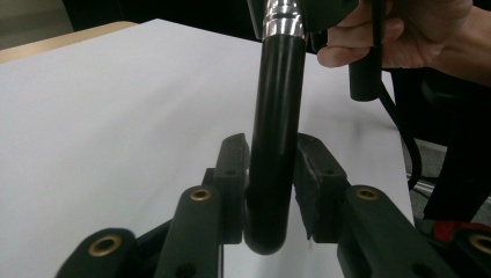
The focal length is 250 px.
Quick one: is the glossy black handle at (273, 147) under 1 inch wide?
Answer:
yes
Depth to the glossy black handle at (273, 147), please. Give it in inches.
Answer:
3.4 inches from the camera.
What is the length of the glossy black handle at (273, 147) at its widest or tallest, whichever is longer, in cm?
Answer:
It's about 7.4 centimeters long.
